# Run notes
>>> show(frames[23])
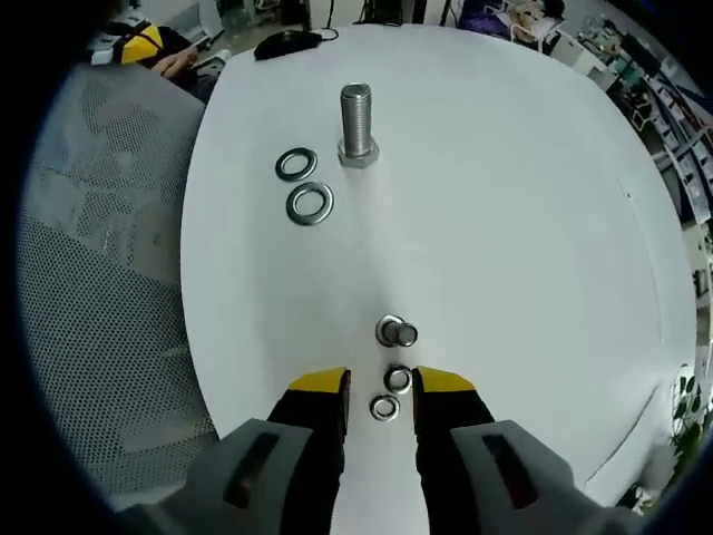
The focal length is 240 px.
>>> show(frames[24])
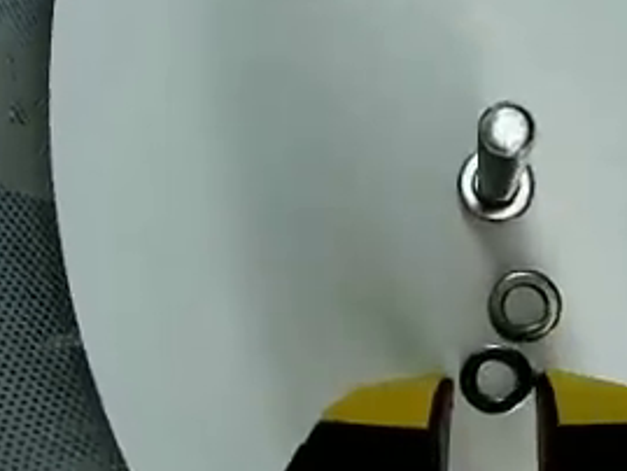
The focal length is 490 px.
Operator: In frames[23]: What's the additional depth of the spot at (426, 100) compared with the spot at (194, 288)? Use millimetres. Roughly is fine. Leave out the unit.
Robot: 55
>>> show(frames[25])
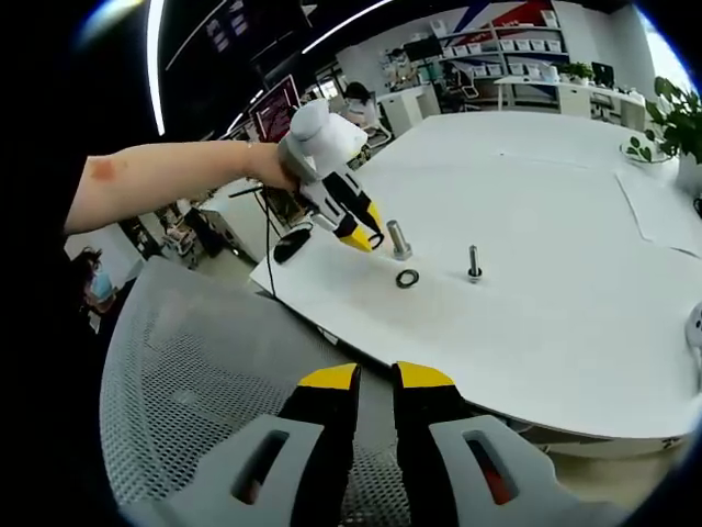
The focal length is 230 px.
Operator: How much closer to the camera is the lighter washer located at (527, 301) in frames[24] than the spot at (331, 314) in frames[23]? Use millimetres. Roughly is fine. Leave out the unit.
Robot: 27
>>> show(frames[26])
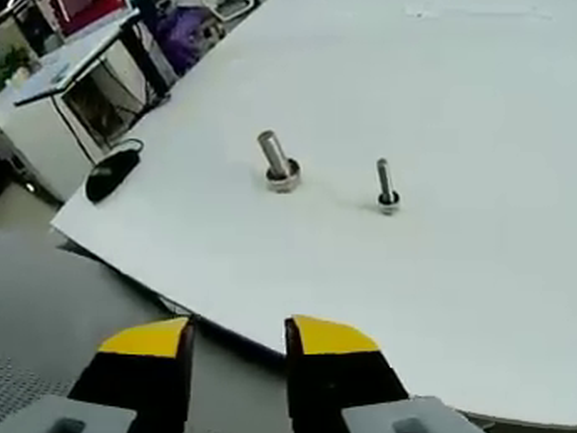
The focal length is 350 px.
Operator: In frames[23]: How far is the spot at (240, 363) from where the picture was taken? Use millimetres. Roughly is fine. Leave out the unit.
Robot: 139
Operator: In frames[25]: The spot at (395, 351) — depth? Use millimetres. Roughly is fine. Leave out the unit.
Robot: 278
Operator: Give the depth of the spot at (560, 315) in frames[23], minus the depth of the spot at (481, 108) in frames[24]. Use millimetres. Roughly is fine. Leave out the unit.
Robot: 21
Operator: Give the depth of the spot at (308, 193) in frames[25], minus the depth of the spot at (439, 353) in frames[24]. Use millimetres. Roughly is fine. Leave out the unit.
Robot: 119
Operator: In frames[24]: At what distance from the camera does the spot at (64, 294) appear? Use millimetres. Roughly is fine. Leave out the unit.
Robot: 181
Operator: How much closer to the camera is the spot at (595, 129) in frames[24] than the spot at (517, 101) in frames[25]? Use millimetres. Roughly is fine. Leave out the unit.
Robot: 2744
